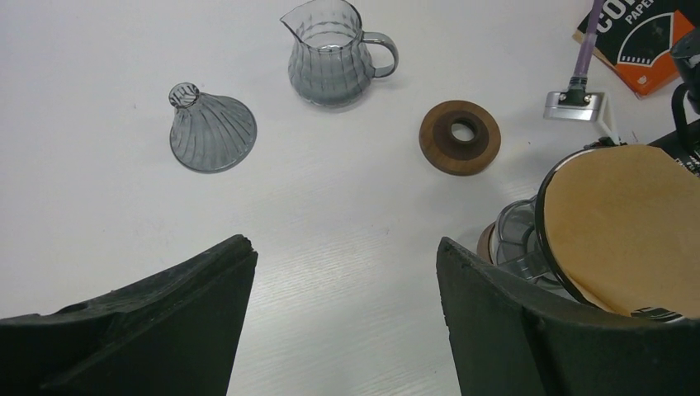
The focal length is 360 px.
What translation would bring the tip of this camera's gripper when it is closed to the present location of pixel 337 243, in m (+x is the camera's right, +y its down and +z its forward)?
(-0.016, 0.032, 0.263)

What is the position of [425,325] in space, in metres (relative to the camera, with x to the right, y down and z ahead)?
(0.076, 0.134, 0.386)

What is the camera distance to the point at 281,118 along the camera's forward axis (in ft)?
1.512

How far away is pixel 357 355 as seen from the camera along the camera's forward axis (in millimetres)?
377

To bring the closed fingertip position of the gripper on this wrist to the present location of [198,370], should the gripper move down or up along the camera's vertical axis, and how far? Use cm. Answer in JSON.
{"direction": "down", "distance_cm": 3.0}

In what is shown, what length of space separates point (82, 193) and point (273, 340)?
29.2 cm

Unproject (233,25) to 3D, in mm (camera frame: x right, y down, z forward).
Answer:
(-173, -250, 505)

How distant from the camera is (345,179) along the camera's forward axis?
436 mm

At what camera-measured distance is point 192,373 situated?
0.095 m

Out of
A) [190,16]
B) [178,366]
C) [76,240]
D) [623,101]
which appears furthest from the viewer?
[190,16]

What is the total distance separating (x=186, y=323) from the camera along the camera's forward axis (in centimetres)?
9.2

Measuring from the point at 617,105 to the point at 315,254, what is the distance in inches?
17.41

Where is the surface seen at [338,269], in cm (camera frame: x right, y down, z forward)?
(-1.8, 7.6, 40.4)

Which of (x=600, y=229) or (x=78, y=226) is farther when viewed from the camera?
(x=78, y=226)

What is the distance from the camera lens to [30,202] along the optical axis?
423 mm

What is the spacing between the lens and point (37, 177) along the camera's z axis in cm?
43.3

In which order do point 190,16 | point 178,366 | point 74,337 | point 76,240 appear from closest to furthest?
point 74,337 < point 178,366 < point 76,240 < point 190,16

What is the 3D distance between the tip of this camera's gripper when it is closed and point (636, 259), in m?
0.155

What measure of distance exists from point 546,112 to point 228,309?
31.2 cm

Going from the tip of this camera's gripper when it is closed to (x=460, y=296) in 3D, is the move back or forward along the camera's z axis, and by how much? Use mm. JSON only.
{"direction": "back", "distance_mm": 37}

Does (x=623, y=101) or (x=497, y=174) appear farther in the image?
(x=623, y=101)

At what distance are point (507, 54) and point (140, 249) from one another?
1.750 ft

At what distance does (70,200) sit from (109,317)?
1.530 ft

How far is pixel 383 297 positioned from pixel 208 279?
1.020ft

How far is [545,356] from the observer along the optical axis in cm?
6.1

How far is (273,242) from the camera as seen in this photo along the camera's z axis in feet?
1.351

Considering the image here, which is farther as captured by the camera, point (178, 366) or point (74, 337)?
point (178, 366)
